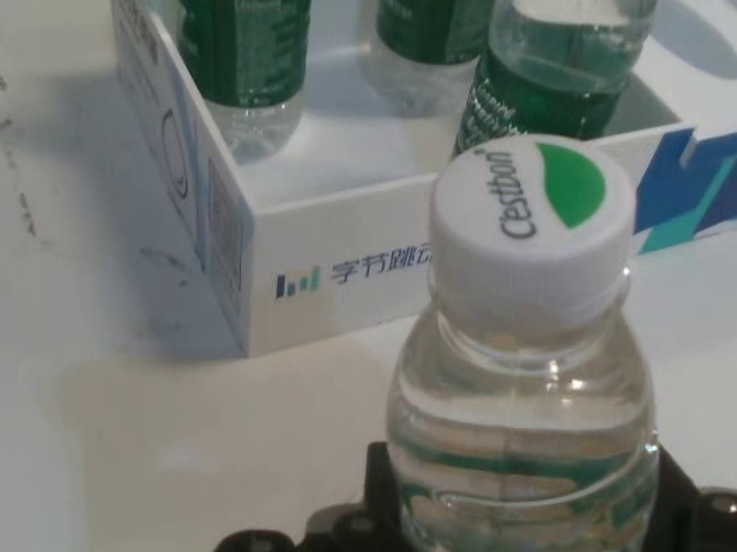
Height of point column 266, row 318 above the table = 2.3 centimetres
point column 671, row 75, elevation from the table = 7.2 centimetres
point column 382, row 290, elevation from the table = 2.3 centimetres
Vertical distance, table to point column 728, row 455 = 0.0 centimetres
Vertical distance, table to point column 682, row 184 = 4.5 centimetres
